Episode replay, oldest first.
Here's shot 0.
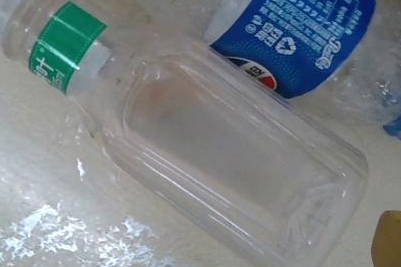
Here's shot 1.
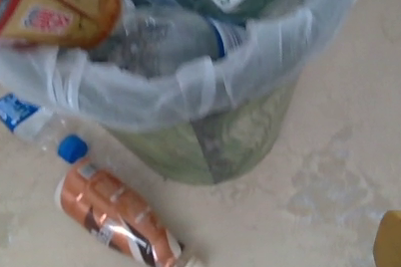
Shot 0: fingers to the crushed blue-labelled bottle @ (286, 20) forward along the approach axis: 65mm
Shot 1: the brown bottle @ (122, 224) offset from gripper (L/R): 52mm to the left
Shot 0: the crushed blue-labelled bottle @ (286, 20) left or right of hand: right
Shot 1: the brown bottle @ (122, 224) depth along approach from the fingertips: 200mm
